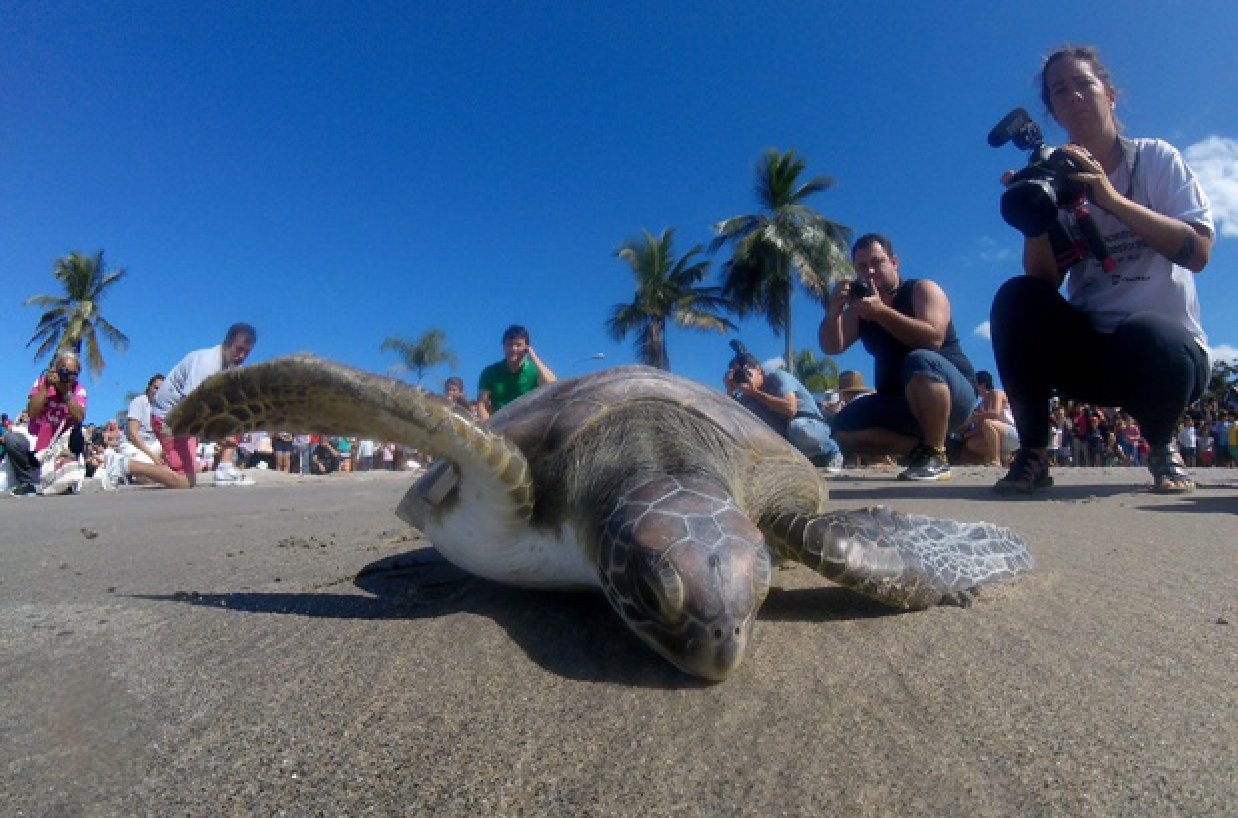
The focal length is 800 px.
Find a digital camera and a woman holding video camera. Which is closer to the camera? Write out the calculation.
Digital camera: pixel (1047, 192), depth: about 169.6 cm
Woman holding video camera: pixel (1101, 306), depth: about 188.5 cm
Depths: 169.6 < 188.5
Closer to the camera: digital camera
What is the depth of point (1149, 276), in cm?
179.3
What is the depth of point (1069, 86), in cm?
181.8
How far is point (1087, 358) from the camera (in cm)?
190.9
